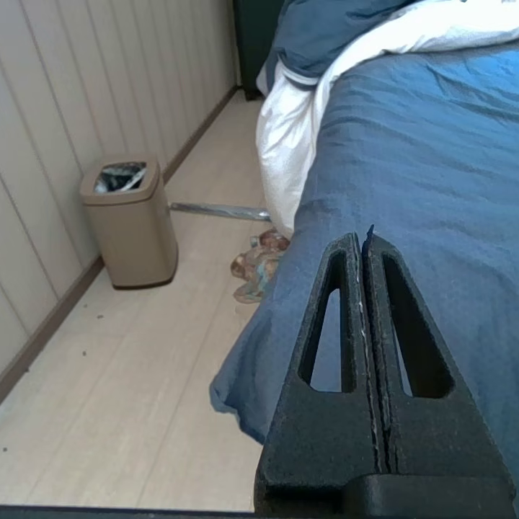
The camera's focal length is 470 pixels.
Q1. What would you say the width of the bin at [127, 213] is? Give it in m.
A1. roughly 0.156 metres

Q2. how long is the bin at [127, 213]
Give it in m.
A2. roughly 0.298 metres

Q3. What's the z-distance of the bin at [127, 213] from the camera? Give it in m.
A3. roughly 0.957 metres

